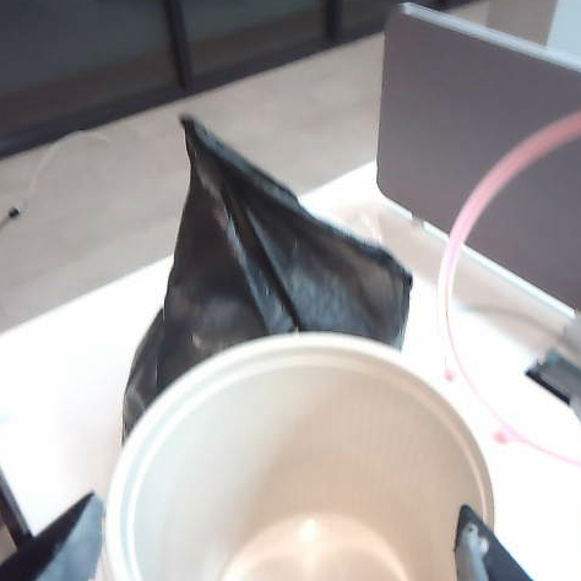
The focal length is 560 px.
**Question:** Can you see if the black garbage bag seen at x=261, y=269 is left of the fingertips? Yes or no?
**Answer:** Yes

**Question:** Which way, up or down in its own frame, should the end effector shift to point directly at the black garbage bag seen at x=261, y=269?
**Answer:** down

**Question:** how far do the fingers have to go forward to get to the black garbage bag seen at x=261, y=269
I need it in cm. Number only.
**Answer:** 34.7

